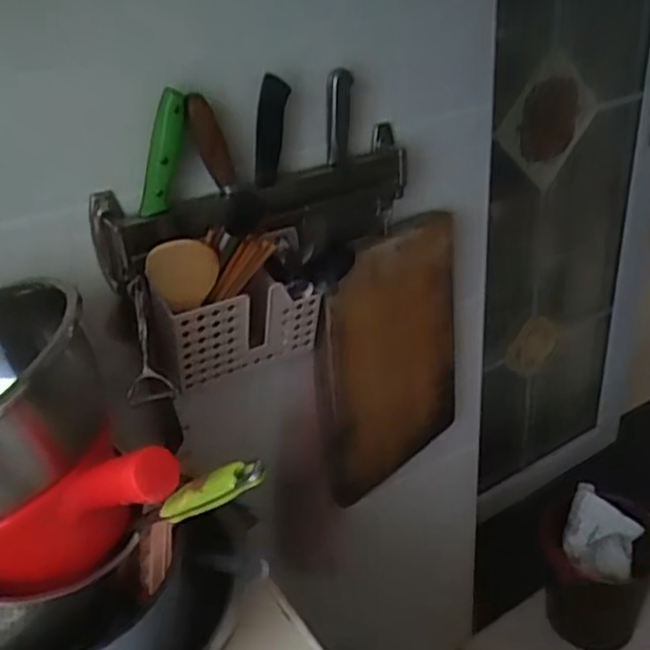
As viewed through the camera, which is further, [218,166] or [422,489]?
[422,489]

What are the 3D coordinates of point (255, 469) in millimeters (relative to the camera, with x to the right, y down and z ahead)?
(-49, 103, 495)

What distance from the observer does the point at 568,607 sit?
4.899 feet

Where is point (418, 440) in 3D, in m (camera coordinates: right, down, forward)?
(0.150, 0.186, 1.125)

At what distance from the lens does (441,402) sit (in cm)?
110.2

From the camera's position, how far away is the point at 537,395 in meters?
1.770

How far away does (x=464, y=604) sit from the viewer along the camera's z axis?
1.493 meters

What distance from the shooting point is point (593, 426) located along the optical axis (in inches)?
78.04

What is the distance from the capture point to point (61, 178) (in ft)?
2.569

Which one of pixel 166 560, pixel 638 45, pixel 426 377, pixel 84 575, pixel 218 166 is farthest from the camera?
pixel 638 45

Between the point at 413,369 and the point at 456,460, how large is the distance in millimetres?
293

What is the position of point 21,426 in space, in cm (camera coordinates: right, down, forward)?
(-22.0, 7.4, 50.6)

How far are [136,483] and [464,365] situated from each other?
0.822 meters

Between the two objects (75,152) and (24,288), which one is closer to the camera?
(24,288)

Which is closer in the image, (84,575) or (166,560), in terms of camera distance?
(84,575)

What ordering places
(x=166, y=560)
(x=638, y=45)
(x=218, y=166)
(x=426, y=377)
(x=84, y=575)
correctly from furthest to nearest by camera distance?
(x=638, y=45)
(x=426, y=377)
(x=218, y=166)
(x=166, y=560)
(x=84, y=575)

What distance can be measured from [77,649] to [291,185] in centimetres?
50.2

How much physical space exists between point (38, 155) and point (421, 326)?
56.1 centimetres

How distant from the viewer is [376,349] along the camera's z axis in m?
0.989

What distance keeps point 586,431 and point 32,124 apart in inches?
66.60

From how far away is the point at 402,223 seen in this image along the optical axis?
0.928 meters

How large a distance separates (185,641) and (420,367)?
546 millimetres

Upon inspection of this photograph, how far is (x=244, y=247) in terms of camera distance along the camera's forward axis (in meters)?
0.644
